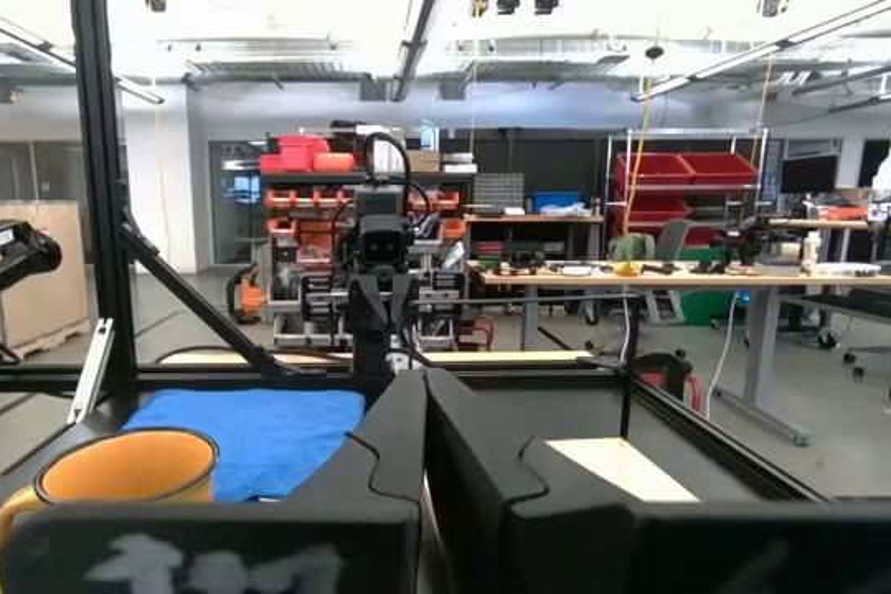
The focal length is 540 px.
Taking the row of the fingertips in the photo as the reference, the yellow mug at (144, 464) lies below it.
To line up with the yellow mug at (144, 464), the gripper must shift left.
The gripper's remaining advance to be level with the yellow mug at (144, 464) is 0.224 m.
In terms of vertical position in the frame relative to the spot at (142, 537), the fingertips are further up.
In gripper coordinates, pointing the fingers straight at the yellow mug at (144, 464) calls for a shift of 0.174 m left and 0.193 m down.
